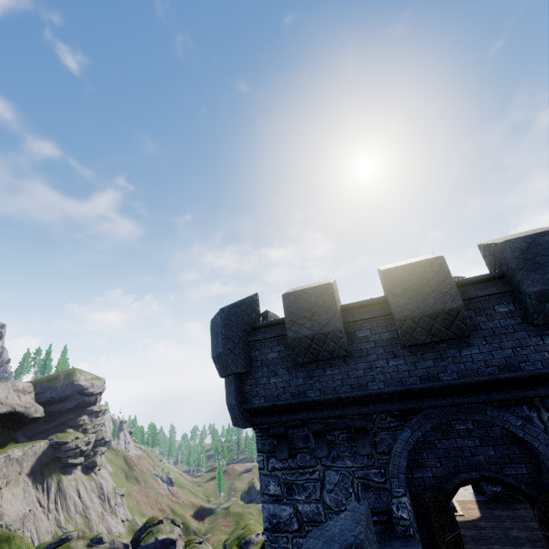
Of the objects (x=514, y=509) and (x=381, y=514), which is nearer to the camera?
(x=381, y=514)

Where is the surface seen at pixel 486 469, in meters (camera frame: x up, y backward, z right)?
(-4.47, -6.29, 4.86)

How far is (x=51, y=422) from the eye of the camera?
2655 inches

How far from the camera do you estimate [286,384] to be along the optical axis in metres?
7.03

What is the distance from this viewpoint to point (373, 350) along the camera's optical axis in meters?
6.55

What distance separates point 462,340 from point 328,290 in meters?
3.06

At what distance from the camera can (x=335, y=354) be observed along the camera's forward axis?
6543 millimetres

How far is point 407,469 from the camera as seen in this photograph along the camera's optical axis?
6.81m

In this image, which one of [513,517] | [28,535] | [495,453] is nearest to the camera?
[495,453]

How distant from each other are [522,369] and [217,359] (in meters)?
7.10

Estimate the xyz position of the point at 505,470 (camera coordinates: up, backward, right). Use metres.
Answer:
(-4.41, -6.17, 5.20)

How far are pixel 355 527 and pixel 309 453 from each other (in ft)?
8.68

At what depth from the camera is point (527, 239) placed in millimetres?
5719

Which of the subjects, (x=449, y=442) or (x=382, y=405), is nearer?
(x=382, y=405)

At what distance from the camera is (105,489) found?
7069cm

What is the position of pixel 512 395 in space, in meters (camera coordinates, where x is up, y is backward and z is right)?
(-2.39, -5.45, 4.73)

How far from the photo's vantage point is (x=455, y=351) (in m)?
5.96

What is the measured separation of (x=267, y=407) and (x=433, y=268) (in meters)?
5.22

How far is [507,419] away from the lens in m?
5.61

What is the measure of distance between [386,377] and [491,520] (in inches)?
347

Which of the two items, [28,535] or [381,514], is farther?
[28,535]

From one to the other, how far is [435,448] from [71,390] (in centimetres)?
8760

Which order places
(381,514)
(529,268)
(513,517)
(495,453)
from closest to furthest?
(529,268)
(381,514)
(495,453)
(513,517)
